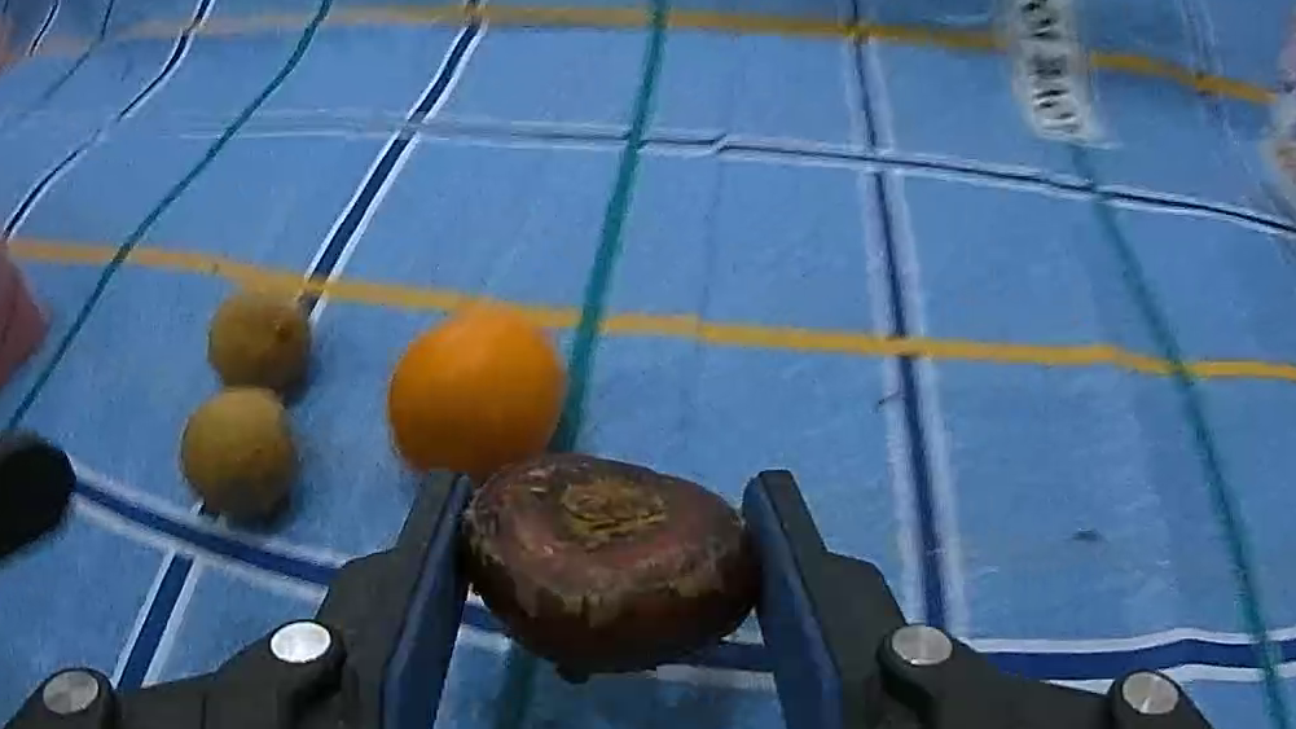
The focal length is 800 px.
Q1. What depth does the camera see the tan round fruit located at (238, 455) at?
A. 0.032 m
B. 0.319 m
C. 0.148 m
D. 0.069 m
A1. C

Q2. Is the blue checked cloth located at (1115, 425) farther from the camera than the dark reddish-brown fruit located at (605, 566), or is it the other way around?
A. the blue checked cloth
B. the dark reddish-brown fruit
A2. A

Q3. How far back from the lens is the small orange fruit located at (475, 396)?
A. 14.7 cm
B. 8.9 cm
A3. A

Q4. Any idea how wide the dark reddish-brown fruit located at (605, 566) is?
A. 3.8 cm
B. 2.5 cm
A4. A

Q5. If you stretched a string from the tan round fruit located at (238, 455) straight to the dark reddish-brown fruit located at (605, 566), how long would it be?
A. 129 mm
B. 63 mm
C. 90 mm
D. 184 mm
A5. C

